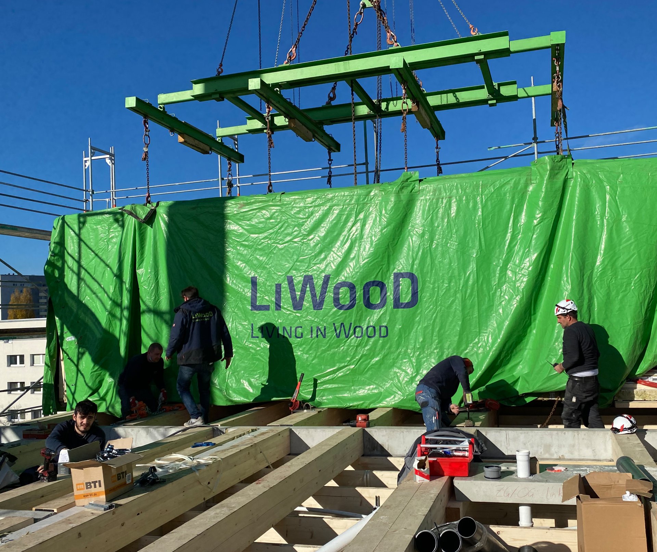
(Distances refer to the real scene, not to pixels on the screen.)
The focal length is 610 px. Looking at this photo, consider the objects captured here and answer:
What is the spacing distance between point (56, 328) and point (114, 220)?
5.82 ft

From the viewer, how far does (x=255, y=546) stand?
351 cm

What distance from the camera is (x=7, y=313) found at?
4978 centimetres

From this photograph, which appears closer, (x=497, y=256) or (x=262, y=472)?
(x=262, y=472)

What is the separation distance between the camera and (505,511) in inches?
178

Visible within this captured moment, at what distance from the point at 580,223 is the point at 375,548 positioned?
4742 millimetres

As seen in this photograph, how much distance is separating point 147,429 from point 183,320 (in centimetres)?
142

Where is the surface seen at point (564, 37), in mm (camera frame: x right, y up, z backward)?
(2422, 2456, -6273)

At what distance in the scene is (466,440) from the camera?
3.86 m

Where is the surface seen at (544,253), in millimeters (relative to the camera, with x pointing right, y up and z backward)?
(2283, 239, -6457)

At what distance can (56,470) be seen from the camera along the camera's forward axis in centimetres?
399

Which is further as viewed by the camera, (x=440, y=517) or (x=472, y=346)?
(x=472, y=346)

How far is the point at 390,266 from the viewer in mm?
7031

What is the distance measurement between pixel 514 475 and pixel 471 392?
2.13 metres

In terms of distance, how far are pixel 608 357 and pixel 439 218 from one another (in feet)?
7.45

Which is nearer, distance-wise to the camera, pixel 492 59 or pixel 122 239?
pixel 492 59

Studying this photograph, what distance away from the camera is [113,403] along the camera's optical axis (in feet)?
25.9

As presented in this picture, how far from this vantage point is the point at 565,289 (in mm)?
6316

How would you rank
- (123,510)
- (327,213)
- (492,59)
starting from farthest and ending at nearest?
1. (327,213)
2. (492,59)
3. (123,510)

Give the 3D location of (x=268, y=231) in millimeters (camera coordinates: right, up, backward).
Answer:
(-742, 550, -7539)

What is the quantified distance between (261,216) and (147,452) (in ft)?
12.1

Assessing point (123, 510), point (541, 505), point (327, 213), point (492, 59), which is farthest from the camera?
point (327, 213)

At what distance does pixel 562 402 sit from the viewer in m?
7.02
